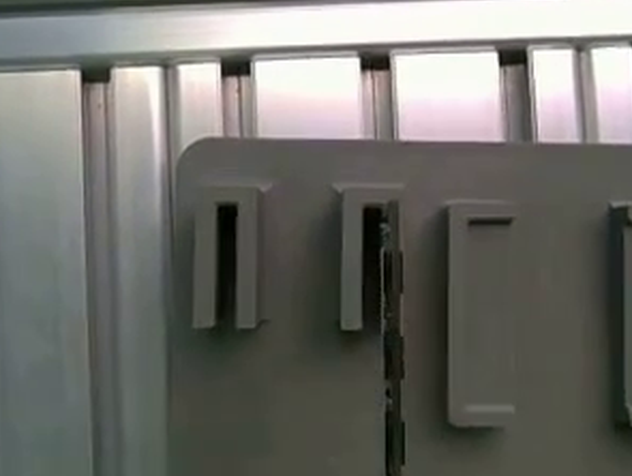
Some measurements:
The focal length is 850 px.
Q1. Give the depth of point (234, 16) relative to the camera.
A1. 0.239 meters

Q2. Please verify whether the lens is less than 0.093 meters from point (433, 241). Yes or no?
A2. no

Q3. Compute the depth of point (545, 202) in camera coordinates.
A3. 0.232 meters

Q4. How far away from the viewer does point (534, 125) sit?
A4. 0.240 meters

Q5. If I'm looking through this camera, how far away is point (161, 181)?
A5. 0.238 meters

